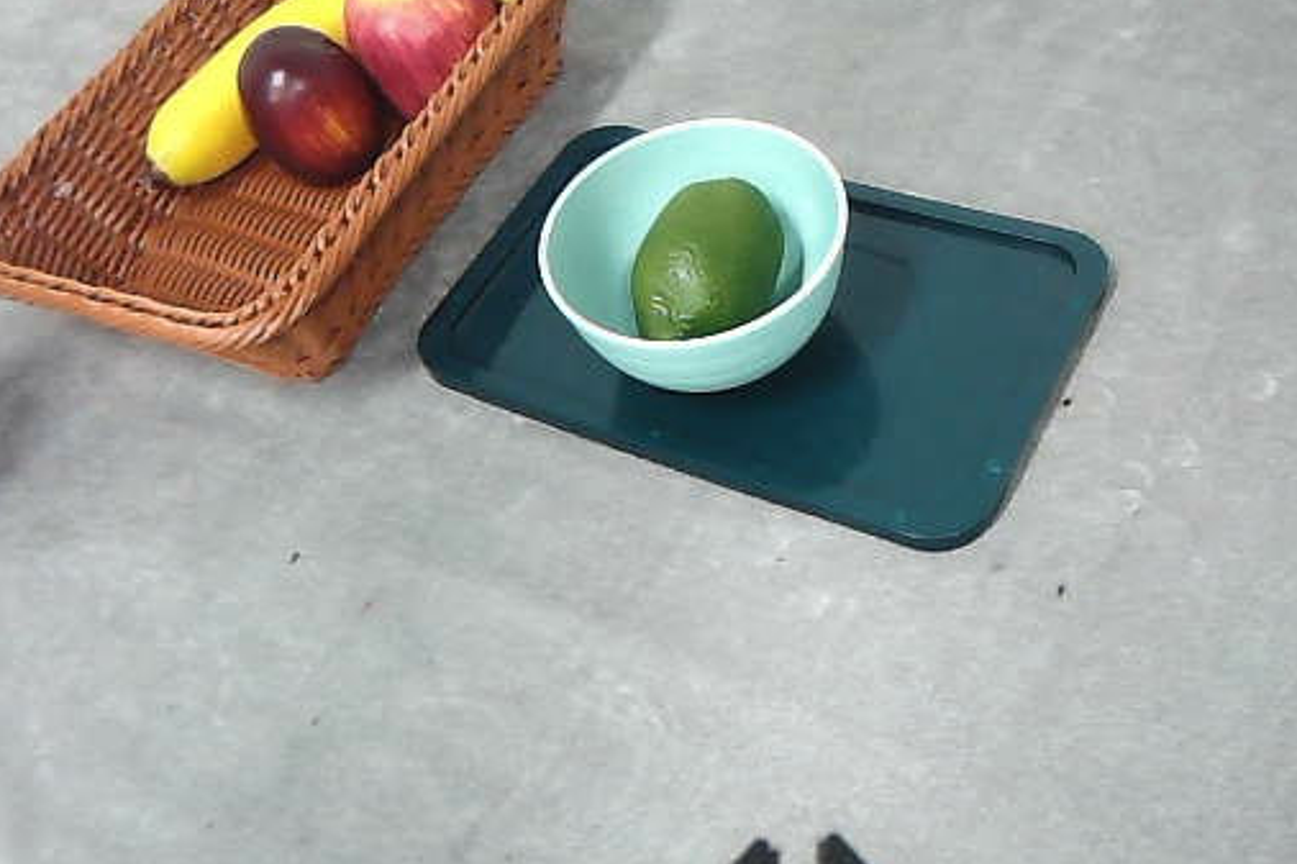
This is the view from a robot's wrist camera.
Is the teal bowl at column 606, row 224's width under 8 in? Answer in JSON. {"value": true}
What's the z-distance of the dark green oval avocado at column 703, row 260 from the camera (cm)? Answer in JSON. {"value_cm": 43.8}
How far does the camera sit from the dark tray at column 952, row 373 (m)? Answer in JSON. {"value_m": 0.459}
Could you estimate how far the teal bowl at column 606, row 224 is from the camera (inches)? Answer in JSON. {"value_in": 18.3}
